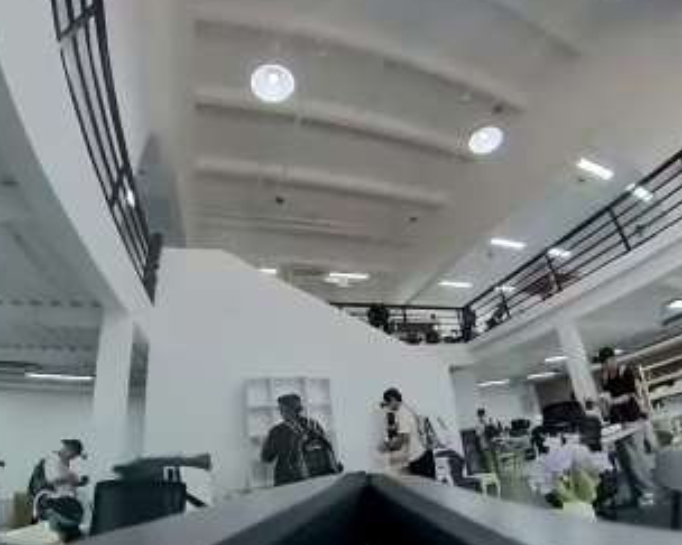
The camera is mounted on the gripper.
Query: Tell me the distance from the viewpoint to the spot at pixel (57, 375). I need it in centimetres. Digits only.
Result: 463
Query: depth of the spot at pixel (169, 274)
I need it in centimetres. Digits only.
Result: 451
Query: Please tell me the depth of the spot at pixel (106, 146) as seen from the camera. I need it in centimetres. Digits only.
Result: 286
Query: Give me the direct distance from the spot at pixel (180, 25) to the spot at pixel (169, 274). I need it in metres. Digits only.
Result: 3.41
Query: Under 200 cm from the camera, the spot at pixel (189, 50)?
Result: No
